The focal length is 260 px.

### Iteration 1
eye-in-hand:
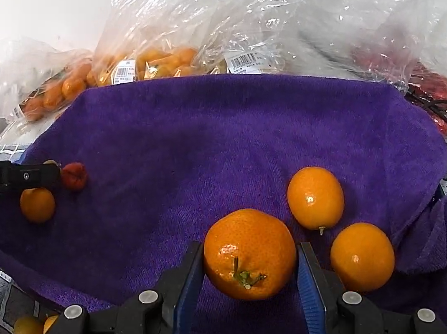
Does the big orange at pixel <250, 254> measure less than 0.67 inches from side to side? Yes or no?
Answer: No.

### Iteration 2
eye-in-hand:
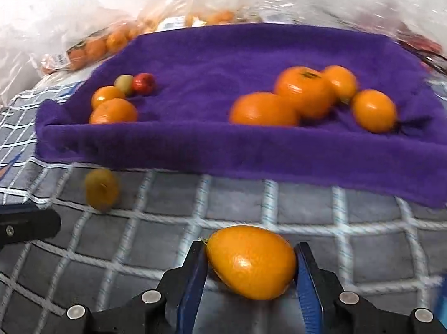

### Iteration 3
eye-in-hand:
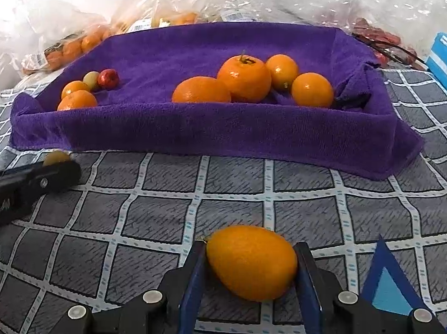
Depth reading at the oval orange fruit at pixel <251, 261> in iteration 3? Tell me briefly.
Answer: Close to 3.8 inches.
